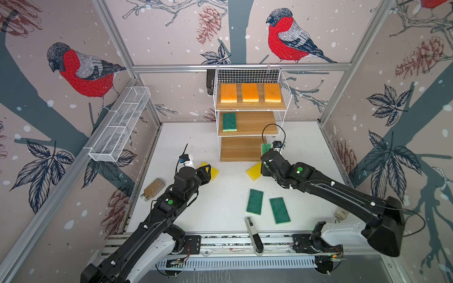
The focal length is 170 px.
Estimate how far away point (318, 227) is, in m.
0.689
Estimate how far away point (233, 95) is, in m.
0.737
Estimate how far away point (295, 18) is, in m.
0.804
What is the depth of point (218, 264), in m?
0.706
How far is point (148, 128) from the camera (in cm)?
116.5
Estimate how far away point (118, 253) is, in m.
0.435
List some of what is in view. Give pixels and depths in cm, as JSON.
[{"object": "glass spice jar", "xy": [155, 187], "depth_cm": 87.8}, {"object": "white black handheld scanner", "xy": [258, 246], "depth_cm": 69.3}]
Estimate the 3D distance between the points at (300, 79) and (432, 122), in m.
0.609
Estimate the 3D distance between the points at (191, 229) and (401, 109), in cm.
101.2
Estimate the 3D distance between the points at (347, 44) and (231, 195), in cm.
98.2
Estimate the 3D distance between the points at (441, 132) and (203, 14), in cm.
99.1
